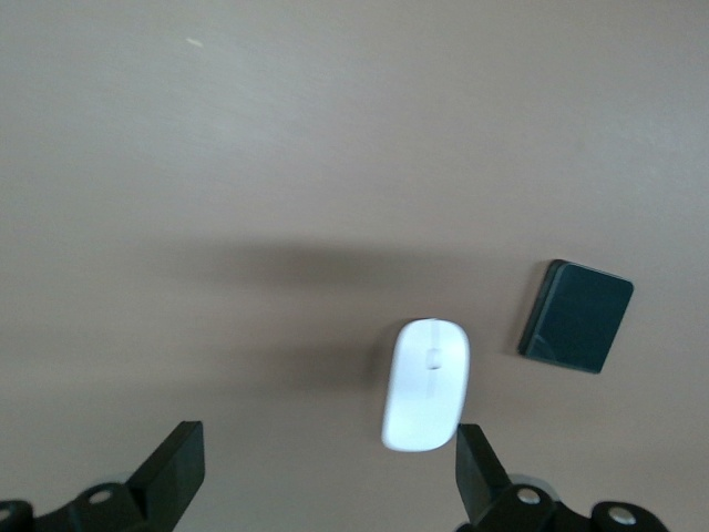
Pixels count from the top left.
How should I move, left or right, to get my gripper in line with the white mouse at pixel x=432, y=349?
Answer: My answer: right.
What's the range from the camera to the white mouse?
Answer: I'd estimate 0.329m.
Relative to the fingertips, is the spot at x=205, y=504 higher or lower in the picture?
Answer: The spot at x=205, y=504 is lower in the picture.
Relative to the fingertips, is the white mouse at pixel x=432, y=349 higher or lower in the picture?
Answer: In the picture, the white mouse at pixel x=432, y=349 appears higher than the fingertips.
